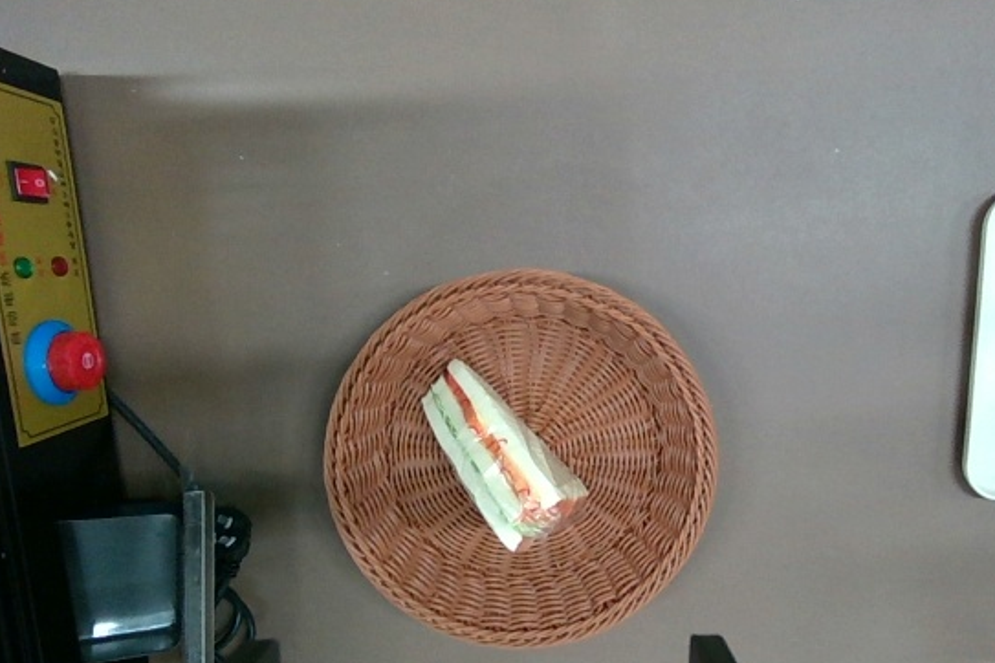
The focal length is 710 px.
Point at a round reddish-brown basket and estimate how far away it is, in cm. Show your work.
Location: (627, 315)
Endpoints: (328, 502), (711, 417)
Apparent span = sqrt((711 - 328)**2 + (502 - 417)**2) = 392 px
Actual span ~ 29.2 cm
Distance from the camera = focal length * actual span / apparent span = 710 * 29.2 / 392 = 52.9 cm
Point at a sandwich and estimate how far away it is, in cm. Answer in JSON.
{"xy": [502, 456], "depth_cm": 48.6}
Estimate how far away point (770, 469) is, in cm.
60.7
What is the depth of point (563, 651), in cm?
61.9
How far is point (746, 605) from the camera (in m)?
0.624
